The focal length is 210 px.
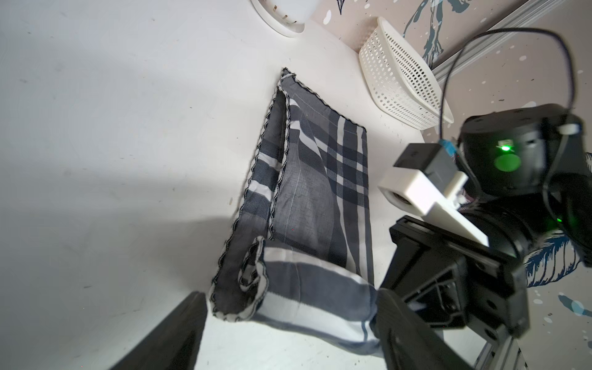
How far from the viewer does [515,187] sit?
16.3 centimetres

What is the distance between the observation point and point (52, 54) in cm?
16.3

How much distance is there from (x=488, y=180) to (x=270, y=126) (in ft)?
0.743

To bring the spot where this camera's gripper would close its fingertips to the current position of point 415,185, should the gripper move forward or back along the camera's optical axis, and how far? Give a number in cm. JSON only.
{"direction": "forward", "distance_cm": 3.9}

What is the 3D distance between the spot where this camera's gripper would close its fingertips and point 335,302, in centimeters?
7.5

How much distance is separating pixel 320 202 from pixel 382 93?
372 millimetres

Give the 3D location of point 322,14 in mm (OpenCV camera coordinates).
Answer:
(70, -371, 492)

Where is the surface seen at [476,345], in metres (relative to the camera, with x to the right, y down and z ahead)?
(0.364, 0.304, 0.409)

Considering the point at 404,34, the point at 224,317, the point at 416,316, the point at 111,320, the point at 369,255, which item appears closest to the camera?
the point at 416,316

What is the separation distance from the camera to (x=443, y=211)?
14.3 centimetres

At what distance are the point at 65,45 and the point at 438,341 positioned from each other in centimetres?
29.7

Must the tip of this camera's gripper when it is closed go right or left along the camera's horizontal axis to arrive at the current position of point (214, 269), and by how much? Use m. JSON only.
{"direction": "left", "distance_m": 0.068}

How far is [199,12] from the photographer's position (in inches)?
10.80

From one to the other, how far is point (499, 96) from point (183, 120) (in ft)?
2.665

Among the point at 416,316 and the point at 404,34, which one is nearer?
the point at 416,316

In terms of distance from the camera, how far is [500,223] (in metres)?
0.175

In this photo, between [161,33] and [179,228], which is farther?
[161,33]

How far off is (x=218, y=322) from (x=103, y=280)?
0.084m

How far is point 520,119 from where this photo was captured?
16.0 centimetres

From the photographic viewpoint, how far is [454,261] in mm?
157

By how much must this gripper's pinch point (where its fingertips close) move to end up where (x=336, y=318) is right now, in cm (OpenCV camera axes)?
(3.2, 4.3, 5.6)

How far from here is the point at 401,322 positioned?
0.075 metres

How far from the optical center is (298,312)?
0.140m

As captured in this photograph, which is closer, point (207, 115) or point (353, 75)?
point (207, 115)

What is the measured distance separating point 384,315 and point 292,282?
7.0cm

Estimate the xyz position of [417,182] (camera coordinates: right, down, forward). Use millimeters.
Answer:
(81, 1, 135)

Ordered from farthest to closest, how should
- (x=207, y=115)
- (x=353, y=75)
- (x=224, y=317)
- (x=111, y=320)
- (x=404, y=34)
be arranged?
(x=404, y=34) > (x=353, y=75) > (x=207, y=115) > (x=224, y=317) > (x=111, y=320)
